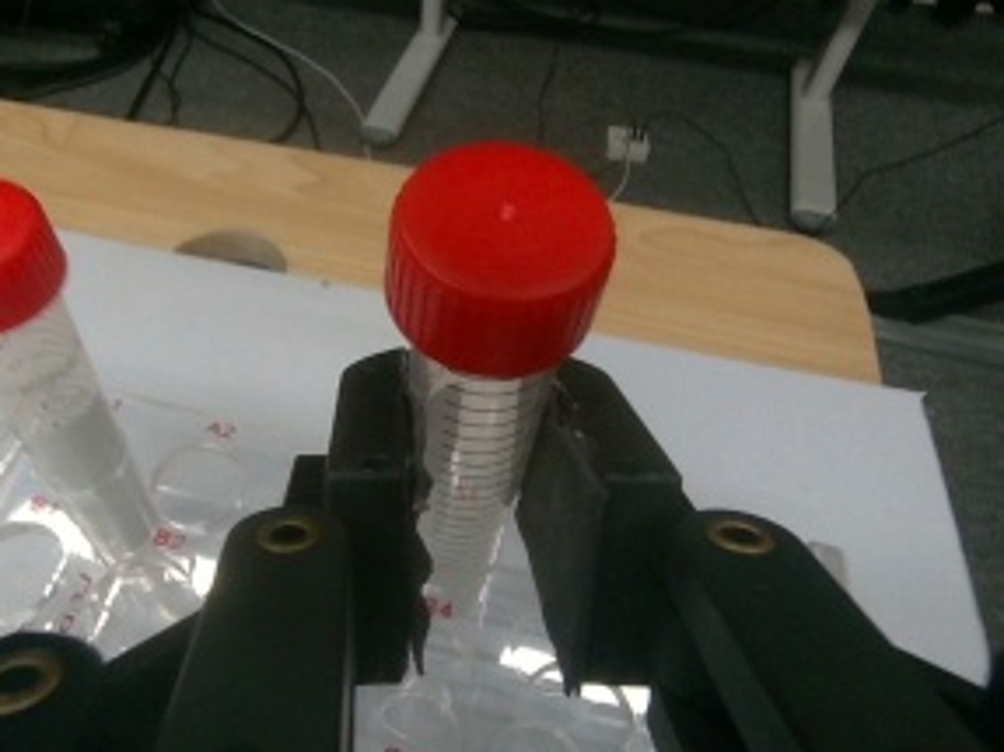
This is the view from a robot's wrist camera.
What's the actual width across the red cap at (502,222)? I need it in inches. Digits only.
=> 0.6
